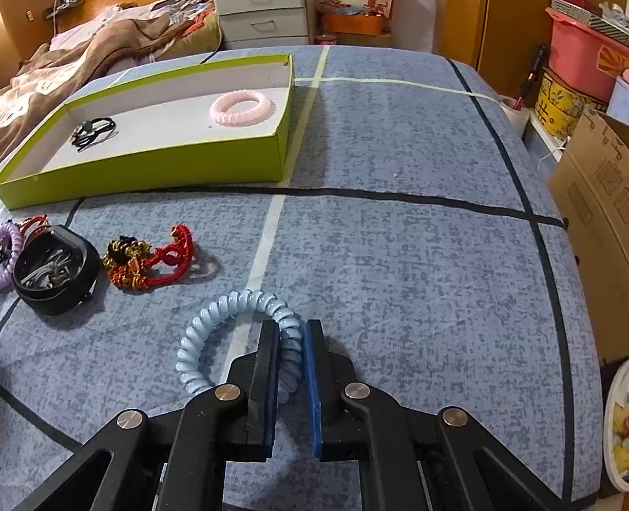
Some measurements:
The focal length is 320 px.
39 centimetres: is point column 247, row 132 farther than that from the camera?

Nope.

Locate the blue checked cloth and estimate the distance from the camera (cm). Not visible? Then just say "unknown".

column 393, row 224, 16.2 centimetres

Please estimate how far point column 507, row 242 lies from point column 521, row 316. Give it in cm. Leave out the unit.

4.5

